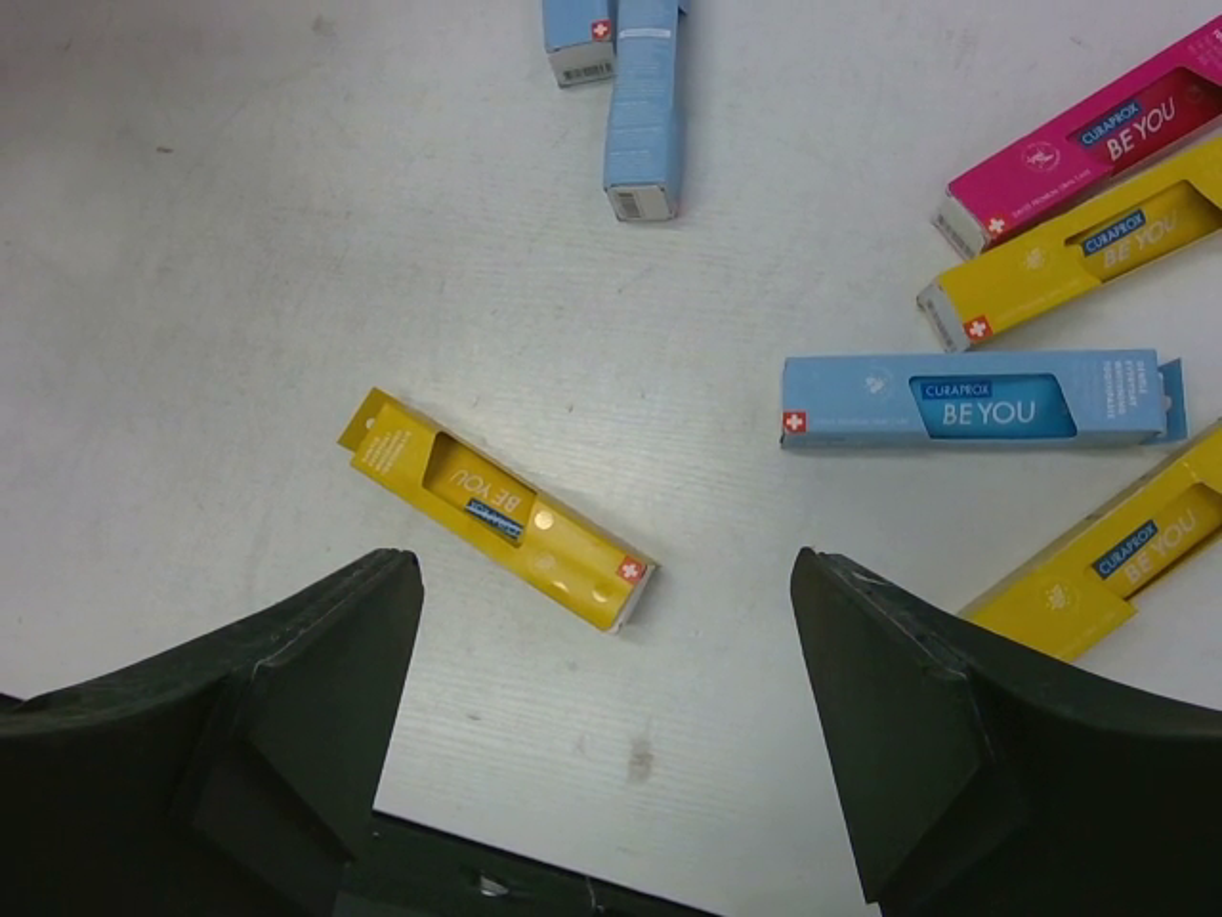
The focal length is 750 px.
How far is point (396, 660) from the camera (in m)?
0.138
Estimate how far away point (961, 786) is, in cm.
8.0
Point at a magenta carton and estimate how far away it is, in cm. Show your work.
Location: (1169, 96)
Edges: (1071, 109), (1113, 177)
Size in the image = sqrt((1113 - 1071)**2 + (177 - 109)**2) = 80 px
Physical size ~ 3.7 cm
Depth = focal length * physical size / size in the image = 750 * 3.7 / 80 = 34.7 cm
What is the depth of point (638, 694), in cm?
36.5
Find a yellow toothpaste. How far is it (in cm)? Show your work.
Location: (1169, 209)
Edges: (1066, 215), (1101, 283)
Size in the image = sqrt((1101 - 1066)**2 + (283 - 215)**2) = 76 px
Physical size ~ 3.6 cm
Depth = focal length * physical size / size in the image = 750 * 3.6 / 76 = 35.5 cm
